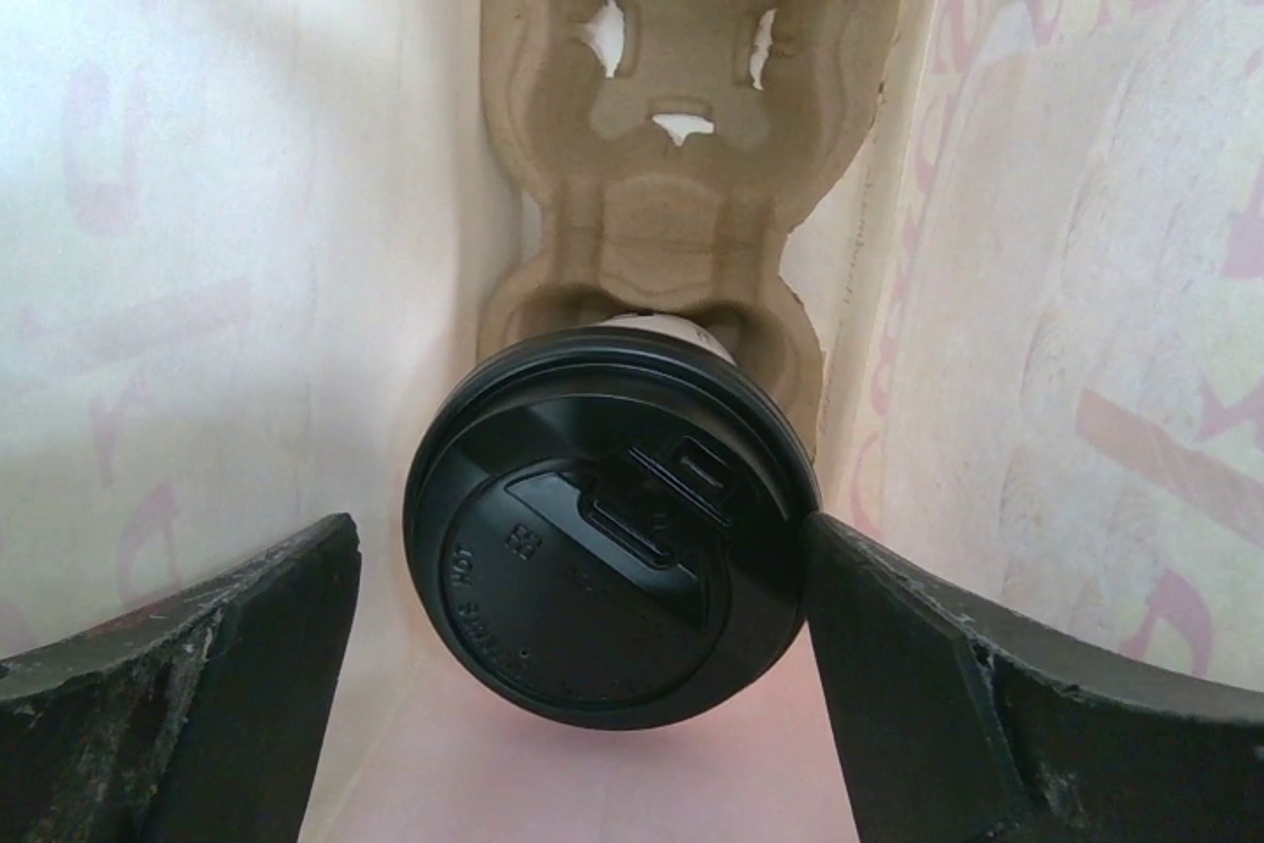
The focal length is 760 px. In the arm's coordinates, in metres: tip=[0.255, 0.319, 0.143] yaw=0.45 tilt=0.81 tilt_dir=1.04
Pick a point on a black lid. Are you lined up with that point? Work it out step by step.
Black lid: pixel (611, 482)
Where the gripper would land if lowered vertically: (579, 531)
Gap right in the image: about 0.000 m
Gap up in the image: about 0.016 m
Image right, in the arm's axes = (cos(yaw), sin(yaw)) = (cos(0.45), sin(0.45)) = (0.900, 0.435)
Image up, in the arm's axes = (-sin(yaw), cos(yaw)) = (-0.435, 0.900)
Move = gap right * image right + gap up * image up = 0.000 * (0.900, 0.435) + 0.016 * (-0.435, 0.900) = (-0.007, 0.014) m
New position = tip + move = (0.255, 0.319) + (-0.007, 0.014) = (0.248, 0.333) m
Length of the move = sqrt((-0.007)^2 + 0.014^2) = 0.016 m
Lined up (within 0.02 m)? 0.016 < 0.02, so yes
